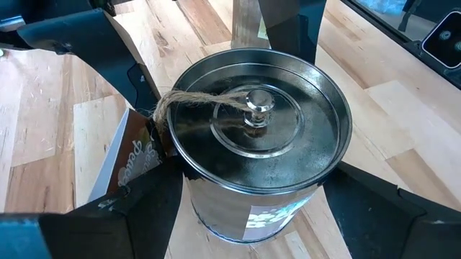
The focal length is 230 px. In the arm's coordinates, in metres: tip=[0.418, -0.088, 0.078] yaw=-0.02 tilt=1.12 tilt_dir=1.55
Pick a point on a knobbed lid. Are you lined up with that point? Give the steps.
Knobbed lid: at (259, 122)
Going straight down, the gripper lands at: (253, 172)
Gap right in the picture ≈ 0.002 m
Gap up in the picture ≈ 0.007 m
Picture right, in the arm's axes = (cos(yaw), sin(yaw)) = (cos(-0.02), sin(-0.02)) = (1.000, -0.020)
Picture up, in the arm's axes = (-sin(yaw), cos(yaw)) = (0.020, 1.000)
Move = gap right × picture right + gap up × picture up = 0.002 × (1.000, -0.020) + 0.007 × (0.020, 1.000) = (0.002, 0.007) m
Goal = tip + move = (0.418, -0.088) + (0.002, 0.007) = (0.420, -0.081) m
Distance to move = √(0.002² + 0.007²) = 0.007 m
Lined up (within 0.02 m)? 0.007 < 0.02, so yes
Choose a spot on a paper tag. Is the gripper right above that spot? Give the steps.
Paper tag: at (133, 158)
Going straight down, the gripper lands at: (253, 172)
Gap right in the picture ≈ -0.048 m
Gap up in the picture ≈ -0.008 m (measured parallel to the ground, though from here the point appears above the landing spot)
Picture right, in the arm's axes = (cos(yaw), sin(yaw)) = (cos(-0.02), sin(-0.02)) = (1.000, -0.020)
Picture up, in the arm's axes = (-sin(yaw), cos(yaw)) = (0.020, 1.000)
Move = gap right × picture right + gap up × picture up = -0.048 × (1.000, -0.020) + (-0.008) × (0.020, 1.000) = (-0.048, -0.007) m
Goal = tip + move = (0.418, -0.088) + (-0.048, -0.007) = (0.370, -0.095) m
Distance to move = √((-0.048)² + (-0.007)²) = 0.049 m
Lined up (within 0.02 m)? 0.049 ≥ 0.02, so no
